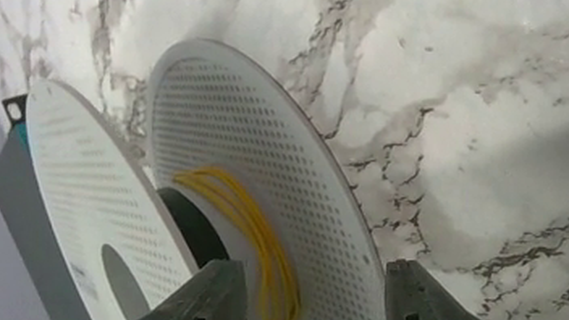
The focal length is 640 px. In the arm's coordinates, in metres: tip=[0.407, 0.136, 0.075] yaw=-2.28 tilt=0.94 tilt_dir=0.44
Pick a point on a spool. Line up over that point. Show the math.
Spool: at (288, 173)
Going straight down, the gripper lands at: (479, 194)
Offset right in the picture: about -0.093 m
Offset up in the picture: about -0.033 m, ignoring height (the point only appears above the landing spot because of the viewpoint)
Picture right, in the arm's axes = (cos(yaw), sin(yaw)) = (cos(-2.28), sin(-2.28)) = (-0.651, -0.759)
Picture up, in the arm's axes = (-sin(yaw), cos(yaw)) = (0.759, -0.651)
Move = offset right * picture right + offset up * picture up = -0.093 * (-0.651, -0.759) + (-0.033) * (0.759, -0.651) = (0.035, 0.092) m
Target = tip + move = (0.407, 0.136) + (0.035, 0.092) = (0.442, 0.228) m
Length of the move = sqrt(0.035^2 + 0.092^2) = 0.098 m
Lined up before moving (within 0.02 m)? 0.098 >= 0.02, so no
